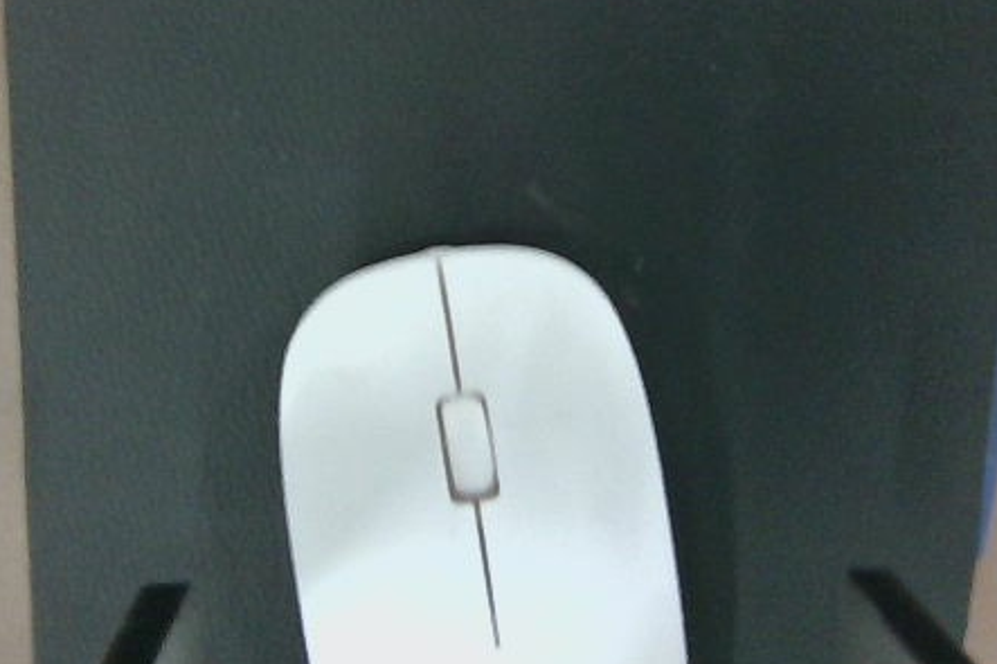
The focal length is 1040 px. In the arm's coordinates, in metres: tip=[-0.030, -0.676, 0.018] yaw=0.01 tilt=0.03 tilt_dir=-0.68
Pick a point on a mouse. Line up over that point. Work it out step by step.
Mouse: at (473, 496)
Going straight down, the gripper lands at: (511, 606)
Error right in the picture ≈ -0.006 m
Error up in the picture ≈ 0.018 m
Picture right, in the arm's axes = (cos(yaw), sin(yaw)) = (cos(0.01), sin(0.01)) = (1.000, 0.010)
Picture up, in the arm's axes = (-sin(yaw), cos(yaw)) = (-0.010, 1.000)
Move = error right * picture right + error up * picture up = -0.006 * (1.000, 0.010) + 0.018 * (-0.010, 1.000) = (-0.006, 0.018) m
Goal = tip + move = (-0.030, -0.676) + (-0.006, 0.018) = (-0.036, -0.658) m
Distance to move = sqrt((-0.006)^2 + 0.018^2) = 0.019 m
Lined up already (within 0.02 m)? 0.019 < 0.02, so yes
